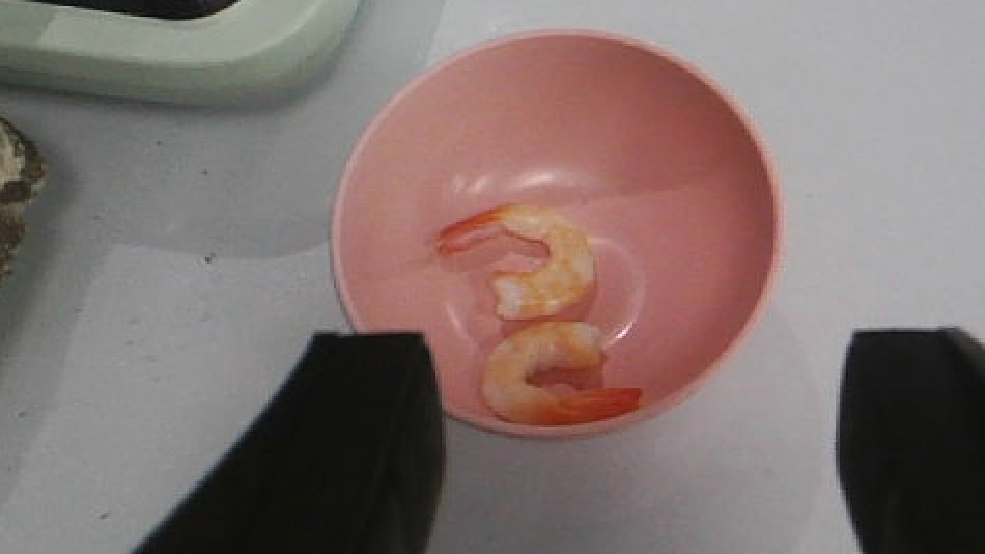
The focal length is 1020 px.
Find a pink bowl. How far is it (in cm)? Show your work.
Location: (592, 125)
Endpoints: (404, 90), (714, 366)
Apparent size = √((714 - 404)² + (366 - 90)²) = 415 px
Actual size ≈ 13.0 cm
Depth = focal length × actual size / apparent size = 1020 × 13.0 / 415 = 32.0 cm
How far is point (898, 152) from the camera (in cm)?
38.6
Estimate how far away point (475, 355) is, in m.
0.33
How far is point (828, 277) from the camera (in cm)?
35.8
